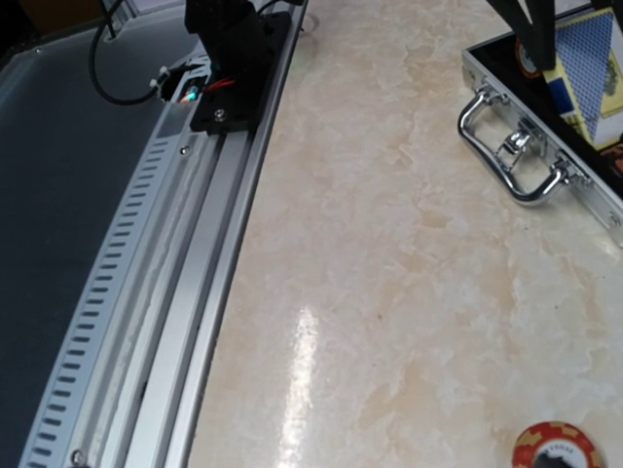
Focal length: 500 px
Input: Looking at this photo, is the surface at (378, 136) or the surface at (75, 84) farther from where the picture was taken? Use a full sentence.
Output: Ranking the surface at (378, 136) and the surface at (75, 84) by depth, the farther comes out as the surface at (75, 84).
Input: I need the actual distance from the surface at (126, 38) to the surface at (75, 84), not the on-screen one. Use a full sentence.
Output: In the real scene, the surface at (126, 38) and the surface at (75, 84) are separated by 0.104 meters, point to point.
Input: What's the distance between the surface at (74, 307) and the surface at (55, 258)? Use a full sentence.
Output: The direct distance between the surface at (74, 307) and the surface at (55, 258) works out to 0.068 meters.
